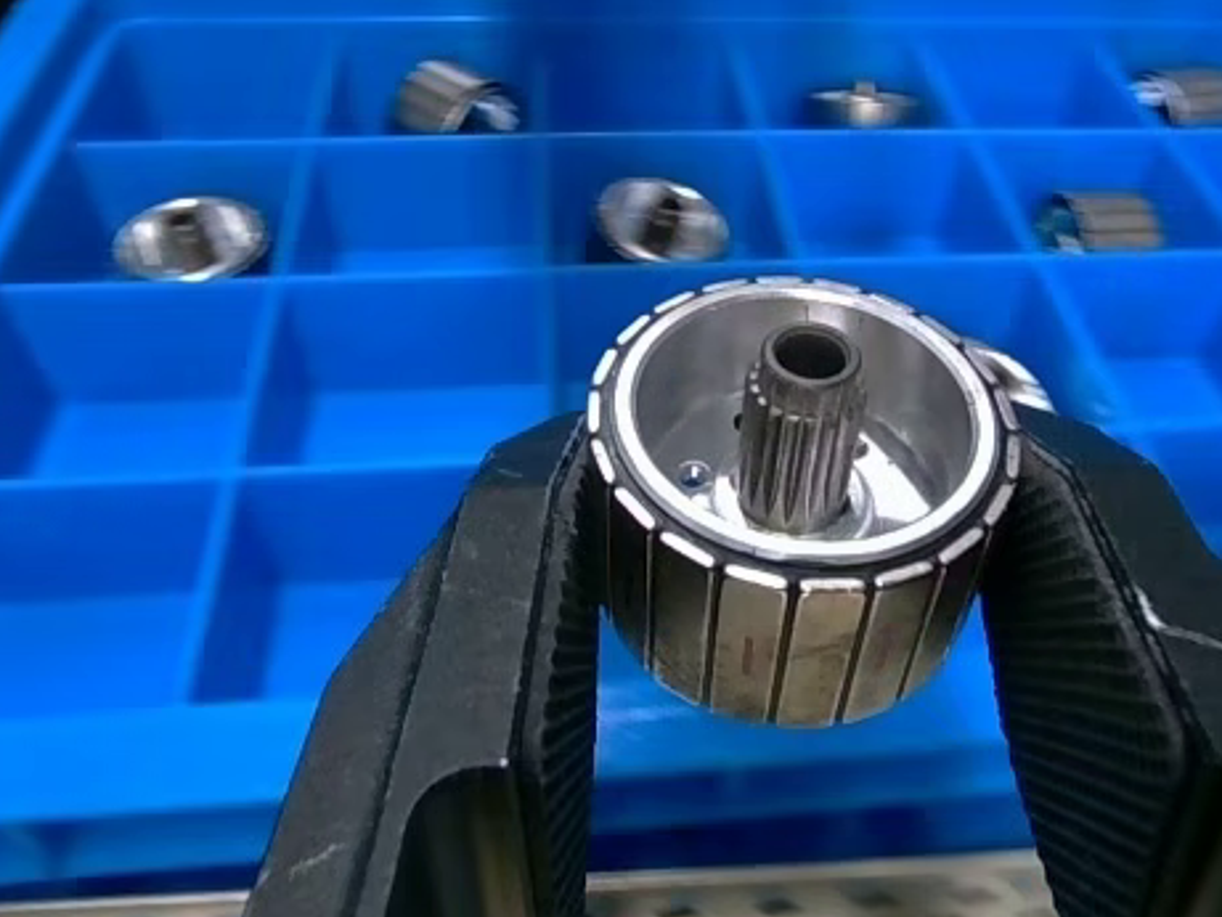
the metal rollers width across - 0.032 meters
depth of the metal rollers - 0.083 meters
